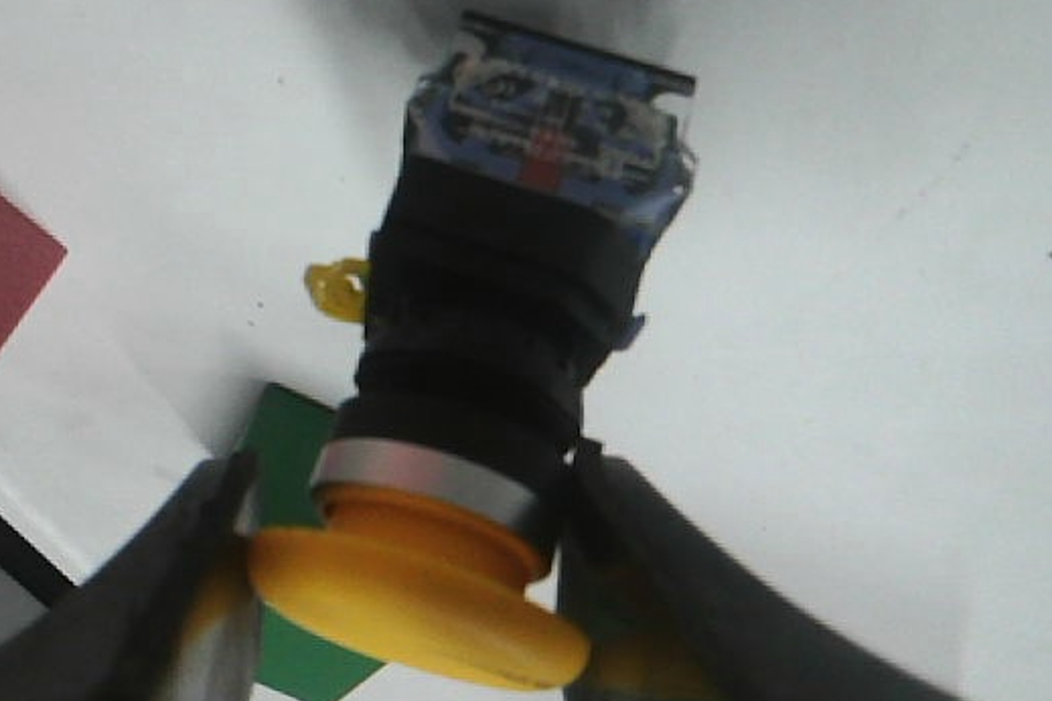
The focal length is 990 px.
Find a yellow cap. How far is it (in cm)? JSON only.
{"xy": [412, 580], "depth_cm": 9.3}
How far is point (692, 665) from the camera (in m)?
0.077
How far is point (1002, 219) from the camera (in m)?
0.150
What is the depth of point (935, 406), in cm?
18.1
